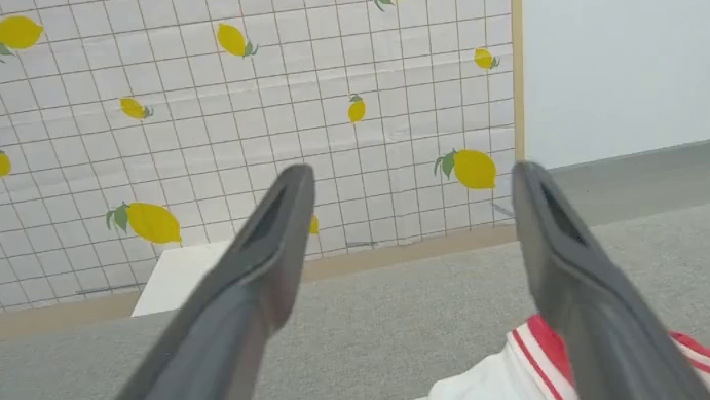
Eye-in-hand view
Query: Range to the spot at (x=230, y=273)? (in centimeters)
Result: 8.2
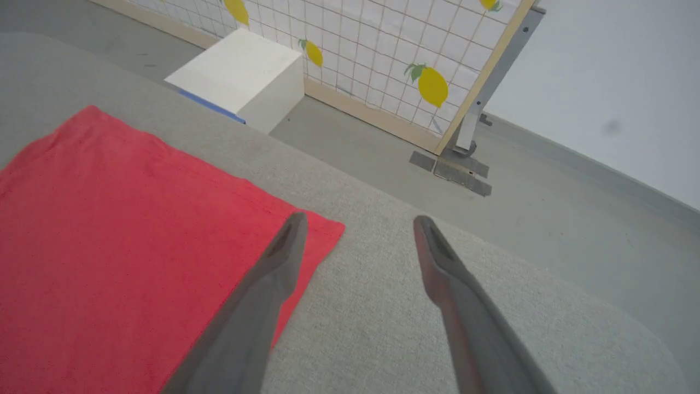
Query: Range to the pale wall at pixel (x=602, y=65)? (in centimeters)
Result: 60.8
